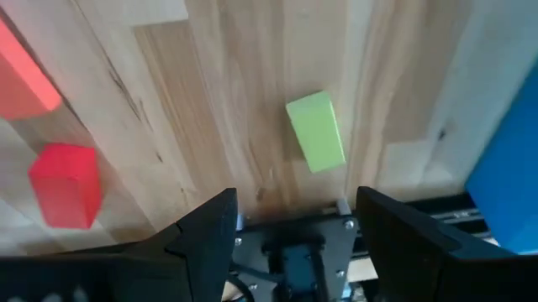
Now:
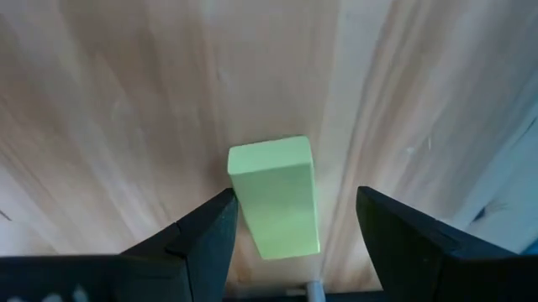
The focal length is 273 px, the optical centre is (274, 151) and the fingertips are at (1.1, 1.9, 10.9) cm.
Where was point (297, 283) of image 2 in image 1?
[329, 201]
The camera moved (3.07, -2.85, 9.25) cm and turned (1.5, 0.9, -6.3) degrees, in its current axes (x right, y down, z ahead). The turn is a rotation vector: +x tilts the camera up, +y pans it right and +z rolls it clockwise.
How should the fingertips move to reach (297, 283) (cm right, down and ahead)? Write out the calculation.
In image 1: (329, 201)
Lens distortion: small
With the camera's turn undone = (329, 201) rotated by (-1.5, -0.9, 6.3) degrees = (319, 214)
Parallax in y = 214 − 283 = -69 px
Pixels from centre = 214 − 151 = 63 px
Depth = (focal length × move down − pixels from centre × move ahead) ÷ parallax = (273 × (-2.85) − 63 × 9.25) ÷ (-69) = (-778.05 − 582.75) ÷ (-69) = -1360.8 ÷ (-69) = 19.7 cm
Right of the camera = (x − centre x) × depth ÷ focal length = (297 − 274) × 19.7 ÷ 273 = 1.7 cm
Down from the camera = (y − centre y) × depth ÷ focal length = (283 − 151) × 19.7 ÷ 273 = 9.5 cm
From the fingertips = (right, down, depth) − fingertips = (1.7, 9.5, 19.7) − (1.1, 1.9, 10.9) = (0.6, 7.6, 8.8) cm
Between the fingers? no
